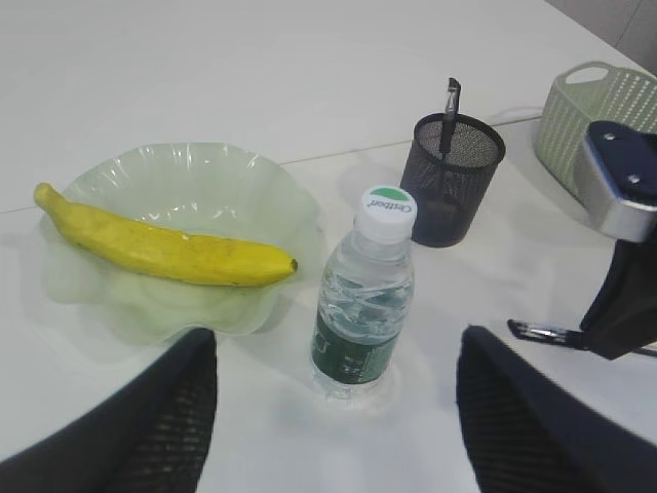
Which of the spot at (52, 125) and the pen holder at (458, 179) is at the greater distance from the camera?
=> the spot at (52, 125)
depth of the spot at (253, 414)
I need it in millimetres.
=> 366 millimetres
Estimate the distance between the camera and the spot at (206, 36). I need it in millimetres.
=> 751 millimetres
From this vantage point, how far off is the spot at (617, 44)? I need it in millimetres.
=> 1678 millimetres
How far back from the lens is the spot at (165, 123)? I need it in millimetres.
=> 595 millimetres
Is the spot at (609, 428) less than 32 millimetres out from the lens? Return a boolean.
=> false
